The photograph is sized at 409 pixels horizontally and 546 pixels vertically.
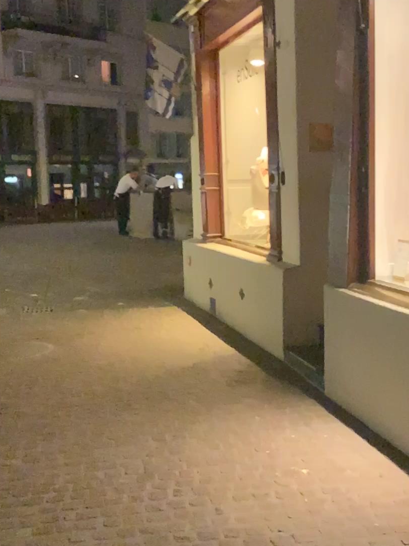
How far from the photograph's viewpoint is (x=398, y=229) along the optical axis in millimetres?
4681

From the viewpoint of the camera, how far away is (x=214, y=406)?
498 centimetres

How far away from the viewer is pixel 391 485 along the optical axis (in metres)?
3.64

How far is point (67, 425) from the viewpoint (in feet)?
15.7

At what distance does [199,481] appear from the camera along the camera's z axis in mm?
3802

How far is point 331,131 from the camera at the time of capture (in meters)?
4.99

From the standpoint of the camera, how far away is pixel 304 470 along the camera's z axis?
3.87 meters
